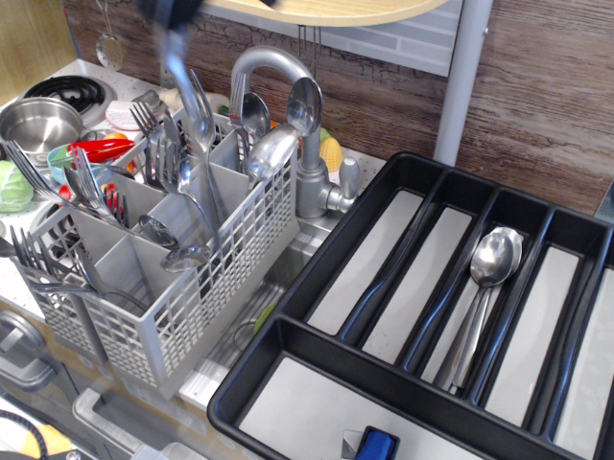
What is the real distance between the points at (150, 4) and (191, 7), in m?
0.030
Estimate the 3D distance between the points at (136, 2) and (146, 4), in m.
0.006
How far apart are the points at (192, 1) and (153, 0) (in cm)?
3.1
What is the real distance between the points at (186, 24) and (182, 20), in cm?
0.3
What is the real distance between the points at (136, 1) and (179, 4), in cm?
2.3
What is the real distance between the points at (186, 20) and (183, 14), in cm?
0.3
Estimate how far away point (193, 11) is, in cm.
28.1
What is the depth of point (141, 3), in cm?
28.5
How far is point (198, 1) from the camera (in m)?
0.277
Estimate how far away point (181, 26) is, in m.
0.287
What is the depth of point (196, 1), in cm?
27.7
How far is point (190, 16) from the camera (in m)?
0.283
